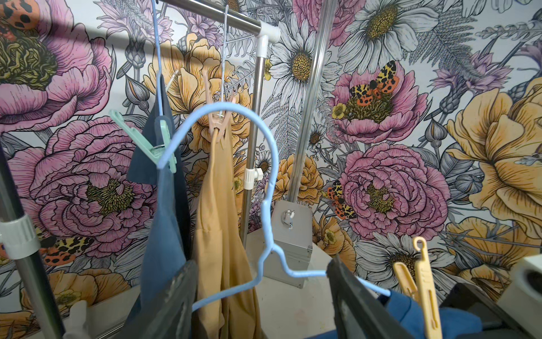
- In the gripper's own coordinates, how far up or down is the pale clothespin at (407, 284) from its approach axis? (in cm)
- The gripper should go 9.6cm down.
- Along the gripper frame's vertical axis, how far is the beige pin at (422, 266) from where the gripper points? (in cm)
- It's 6.8cm down in the gripper's frame.
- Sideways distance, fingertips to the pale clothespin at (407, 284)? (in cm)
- Just about 14.1cm to the right.
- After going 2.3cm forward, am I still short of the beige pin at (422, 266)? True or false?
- true
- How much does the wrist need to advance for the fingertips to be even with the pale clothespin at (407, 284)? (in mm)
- 55mm forward.
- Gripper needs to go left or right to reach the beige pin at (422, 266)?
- Right, judging by the image.
